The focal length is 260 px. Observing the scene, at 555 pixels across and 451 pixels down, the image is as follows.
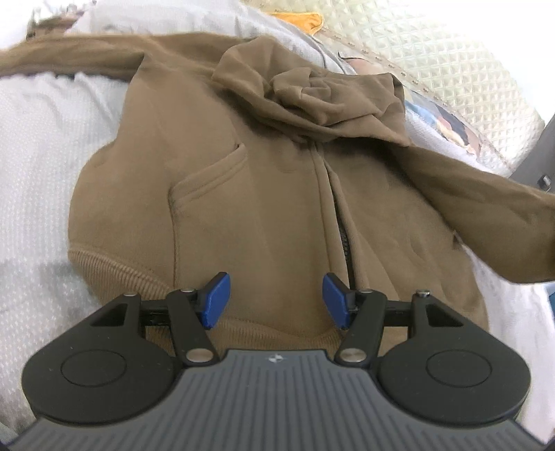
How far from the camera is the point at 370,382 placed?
50 mm

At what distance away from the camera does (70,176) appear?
0.670 ft

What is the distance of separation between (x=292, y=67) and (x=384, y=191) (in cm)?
28.4

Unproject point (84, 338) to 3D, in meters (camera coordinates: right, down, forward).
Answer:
(-0.059, 0.035, 0.057)

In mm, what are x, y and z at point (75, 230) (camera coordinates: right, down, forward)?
(-129, 6, 129)

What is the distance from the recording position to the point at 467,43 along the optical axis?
2.130ft

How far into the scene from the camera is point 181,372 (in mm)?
54

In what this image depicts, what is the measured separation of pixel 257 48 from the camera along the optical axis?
0.41m

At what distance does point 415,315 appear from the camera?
7.9 centimetres

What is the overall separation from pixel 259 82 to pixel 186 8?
1.407 feet

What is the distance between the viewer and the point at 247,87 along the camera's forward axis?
33.9 centimetres

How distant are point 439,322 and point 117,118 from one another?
37.2 centimetres

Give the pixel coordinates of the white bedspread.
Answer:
(37, 166)

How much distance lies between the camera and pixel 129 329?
0.221 feet

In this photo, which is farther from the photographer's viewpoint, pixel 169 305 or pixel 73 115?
pixel 73 115

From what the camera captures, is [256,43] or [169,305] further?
[256,43]

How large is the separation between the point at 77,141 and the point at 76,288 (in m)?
0.18
